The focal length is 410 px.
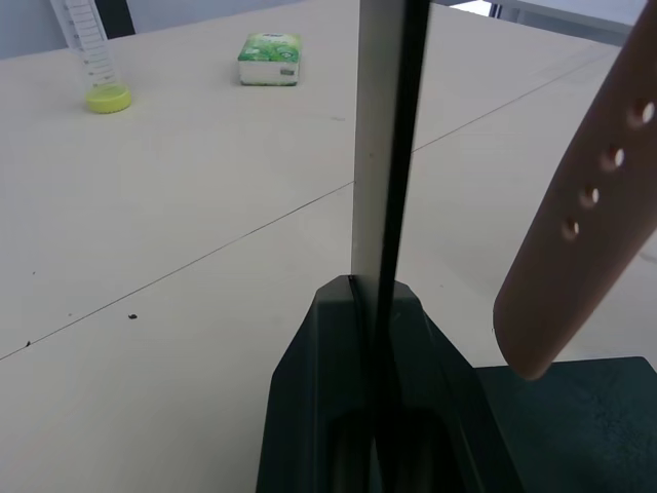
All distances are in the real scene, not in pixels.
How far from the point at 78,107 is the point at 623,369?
43.1cm

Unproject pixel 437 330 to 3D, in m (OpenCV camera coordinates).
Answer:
(0.020, 0.015, 0.073)

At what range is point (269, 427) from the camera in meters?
0.061

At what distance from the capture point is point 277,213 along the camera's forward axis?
24.2 centimetres

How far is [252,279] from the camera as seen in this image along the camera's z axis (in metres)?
0.202

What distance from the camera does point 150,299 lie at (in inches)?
7.61

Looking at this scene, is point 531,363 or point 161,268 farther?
point 161,268

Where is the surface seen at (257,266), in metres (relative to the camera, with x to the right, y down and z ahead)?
(-0.037, 0.010, 0.210)

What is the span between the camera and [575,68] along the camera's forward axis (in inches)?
17.21

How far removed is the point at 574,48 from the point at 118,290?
1.849 ft

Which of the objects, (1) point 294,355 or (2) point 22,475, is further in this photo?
(2) point 22,475

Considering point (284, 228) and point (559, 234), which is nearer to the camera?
point (559, 234)

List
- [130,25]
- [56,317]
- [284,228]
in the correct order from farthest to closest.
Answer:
[130,25] → [284,228] → [56,317]

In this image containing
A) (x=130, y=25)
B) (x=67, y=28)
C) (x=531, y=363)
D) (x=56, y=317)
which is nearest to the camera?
(x=531, y=363)

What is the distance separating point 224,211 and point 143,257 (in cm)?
5.4

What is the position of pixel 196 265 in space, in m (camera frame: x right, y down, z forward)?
(-0.069, 0.009, 0.210)

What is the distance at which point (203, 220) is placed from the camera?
0.237 metres

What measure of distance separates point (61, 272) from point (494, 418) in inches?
8.64

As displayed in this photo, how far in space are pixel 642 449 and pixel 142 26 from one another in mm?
783

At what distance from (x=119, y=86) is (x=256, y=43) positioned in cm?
13.4

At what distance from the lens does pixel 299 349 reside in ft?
0.233

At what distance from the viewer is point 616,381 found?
148 millimetres

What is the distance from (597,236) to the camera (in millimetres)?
70
